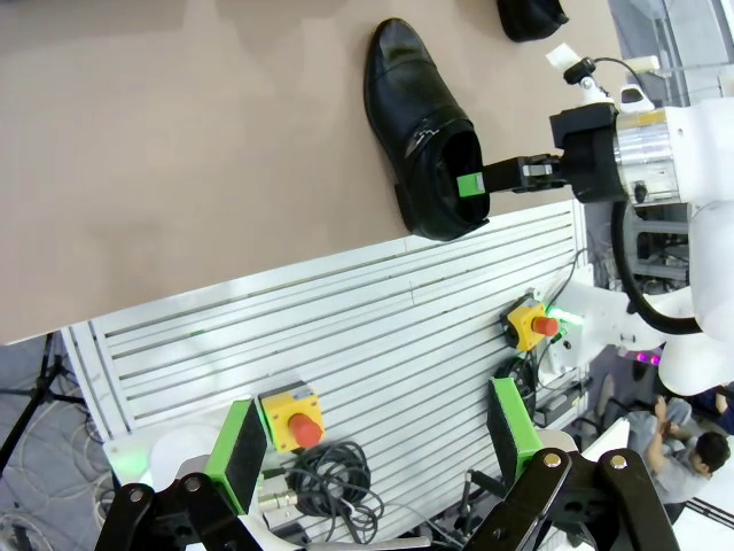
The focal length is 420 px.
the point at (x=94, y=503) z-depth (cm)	111
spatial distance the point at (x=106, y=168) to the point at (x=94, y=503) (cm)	140
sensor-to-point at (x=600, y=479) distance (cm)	9
